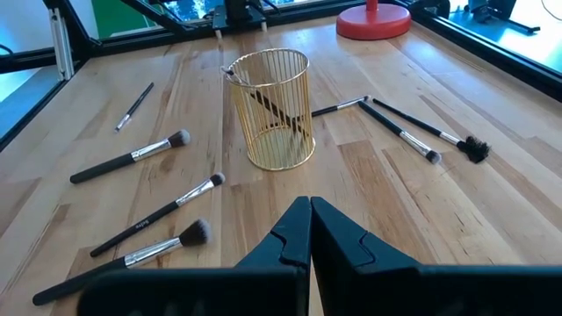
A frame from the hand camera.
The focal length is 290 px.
**Question:** delta depth the point at (337, 98) vs the point at (310, 302)? A rough figure will do. Don't use digits.
**Answer:** Twenty-one centimetres.

**Question:** does the point at (295, 95) exceed 10 centimetres in distance from the camera
**Answer:** Yes.

**Question:** What depth would a depth sensor at the camera report for the point at (21, 205)? A rough figure will do. Don't use digits.
**Answer:** Thirty-two centimetres.

**Question:** How far does the camera sit from the point at (55, 286)? A rough figure will do. Don't use digits.
**Answer:** Twenty-three centimetres.

